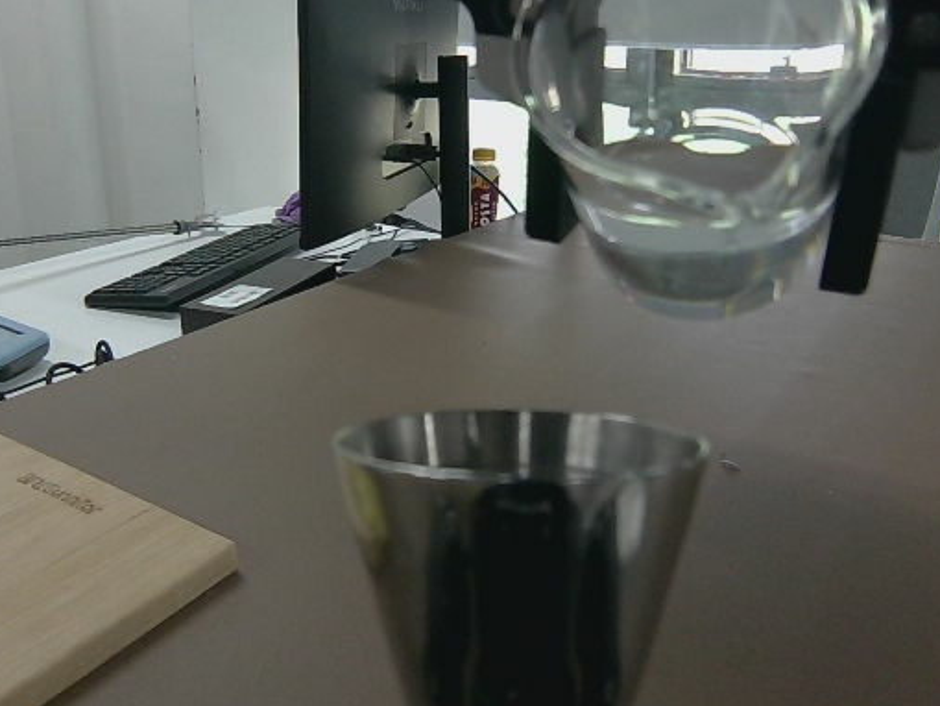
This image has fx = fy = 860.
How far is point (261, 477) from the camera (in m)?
0.546
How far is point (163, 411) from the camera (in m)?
0.638
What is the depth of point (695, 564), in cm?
45.8
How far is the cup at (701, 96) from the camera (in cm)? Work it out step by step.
Physical span ≈ 4.8 cm
Edge pixels: (515, 34), (842, 143)
Span in pixels = sqrt((842 - 515)^2 + (143 - 34)^2) = 345 px
Distance = focal length * physical span / span in pixels = 860 * 4.8 / 345 = 12.0 cm
